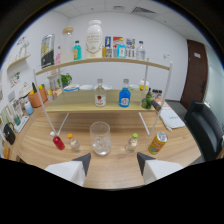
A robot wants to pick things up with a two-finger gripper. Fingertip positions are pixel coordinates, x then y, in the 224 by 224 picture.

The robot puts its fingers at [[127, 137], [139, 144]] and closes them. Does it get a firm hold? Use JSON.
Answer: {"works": true}

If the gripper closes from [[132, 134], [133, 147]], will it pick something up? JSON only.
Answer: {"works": true}

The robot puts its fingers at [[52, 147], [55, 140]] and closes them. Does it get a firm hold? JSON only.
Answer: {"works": false, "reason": "finger_hits_object"}

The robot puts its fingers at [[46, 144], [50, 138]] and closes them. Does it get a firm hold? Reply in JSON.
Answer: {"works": false, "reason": "misses"}

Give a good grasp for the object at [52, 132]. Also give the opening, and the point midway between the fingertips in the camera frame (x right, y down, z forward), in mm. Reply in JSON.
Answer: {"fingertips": [[50, 137], [59, 139]], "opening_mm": 47, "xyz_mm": [-233, 104, 289]}

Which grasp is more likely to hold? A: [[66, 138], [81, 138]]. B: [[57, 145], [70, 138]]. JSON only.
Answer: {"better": "A", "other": "finger_hits_object"}

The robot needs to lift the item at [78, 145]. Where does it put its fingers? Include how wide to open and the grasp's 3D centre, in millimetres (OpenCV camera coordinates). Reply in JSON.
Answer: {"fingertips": [[68, 144], [78, 138]], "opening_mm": 46, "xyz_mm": [-143, 107, 290]}

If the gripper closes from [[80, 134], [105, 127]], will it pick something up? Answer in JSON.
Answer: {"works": false, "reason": "slips"}

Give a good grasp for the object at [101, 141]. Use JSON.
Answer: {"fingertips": [[87, 136], [113, 133]]}

